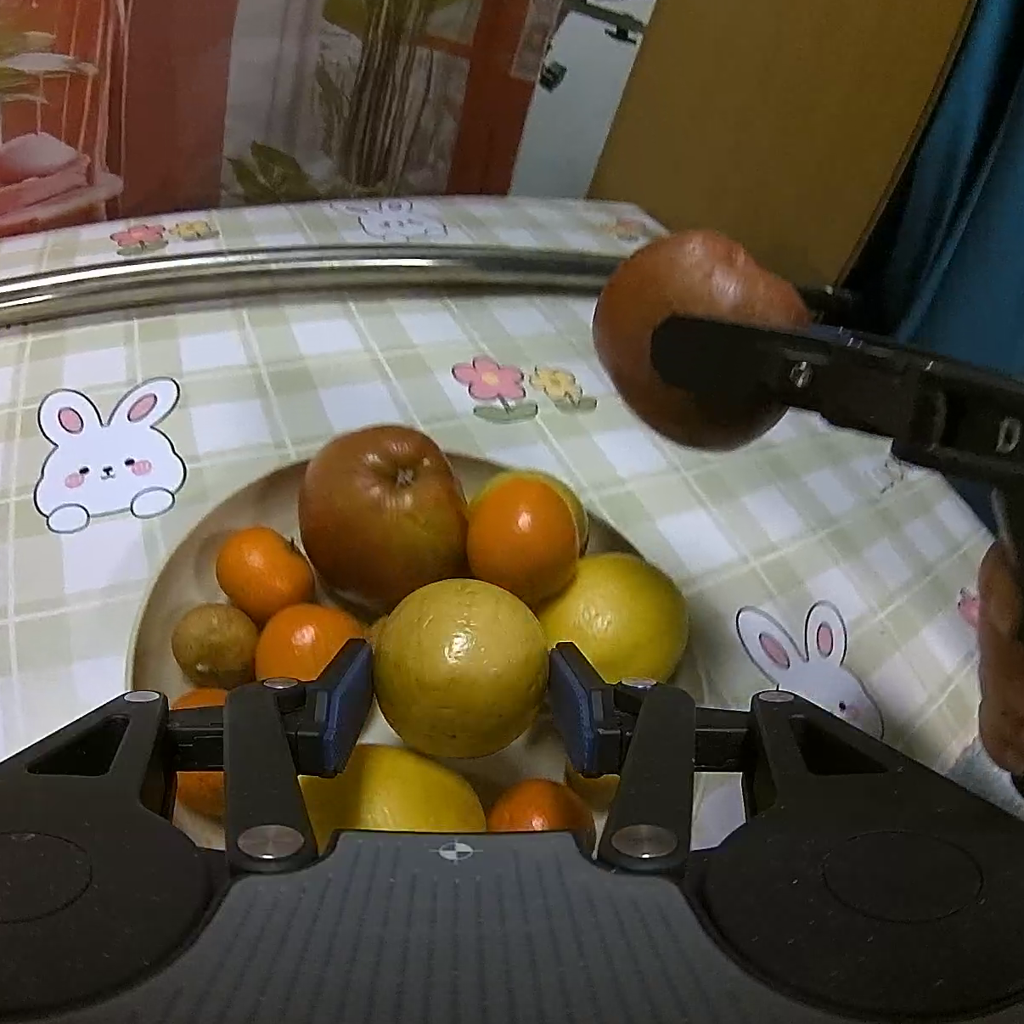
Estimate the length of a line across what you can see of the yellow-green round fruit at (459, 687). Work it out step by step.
Actual size: about 3.9 cm
Edge pixels: (459, 579), (459, 758)
Size in the image = 758 - 579 = 179 px
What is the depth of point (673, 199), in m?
0.595
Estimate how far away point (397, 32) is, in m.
0.527
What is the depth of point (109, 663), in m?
0.183
